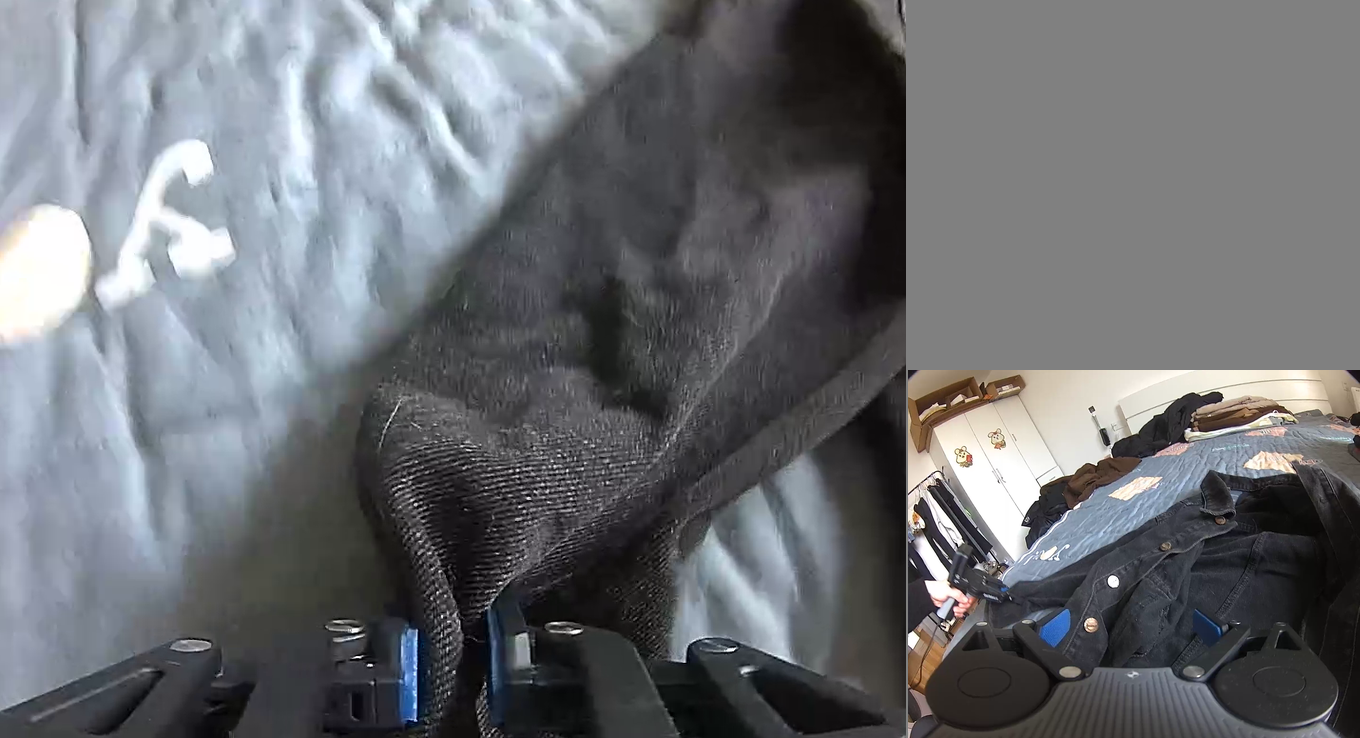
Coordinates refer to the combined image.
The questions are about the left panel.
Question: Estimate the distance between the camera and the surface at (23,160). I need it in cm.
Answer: ~26.8 centimeters

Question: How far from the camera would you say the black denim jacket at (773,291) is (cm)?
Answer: ~18.9 centimeters

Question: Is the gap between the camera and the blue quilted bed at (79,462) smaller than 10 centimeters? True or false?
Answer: false

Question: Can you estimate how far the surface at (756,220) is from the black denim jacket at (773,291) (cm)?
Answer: ~2.4 centimeters

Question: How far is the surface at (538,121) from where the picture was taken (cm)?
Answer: ~26.4 centimeters

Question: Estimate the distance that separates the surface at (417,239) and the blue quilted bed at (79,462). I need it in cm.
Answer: ~12.6 centimeters

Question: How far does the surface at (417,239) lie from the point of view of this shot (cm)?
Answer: ~23.0 centimeters

